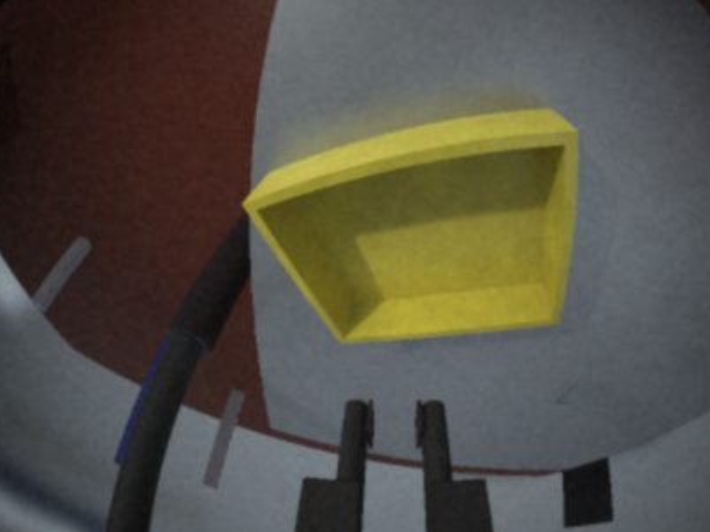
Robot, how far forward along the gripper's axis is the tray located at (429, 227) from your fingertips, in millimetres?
~146 mm
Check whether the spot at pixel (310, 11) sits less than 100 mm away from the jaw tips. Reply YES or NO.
NO
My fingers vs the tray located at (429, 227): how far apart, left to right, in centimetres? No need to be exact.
3 cm to the right
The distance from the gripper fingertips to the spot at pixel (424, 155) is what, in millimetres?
~128 mm
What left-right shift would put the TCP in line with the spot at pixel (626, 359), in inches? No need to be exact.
13 in to the right
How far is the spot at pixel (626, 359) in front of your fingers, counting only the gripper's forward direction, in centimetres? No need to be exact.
~16 cm
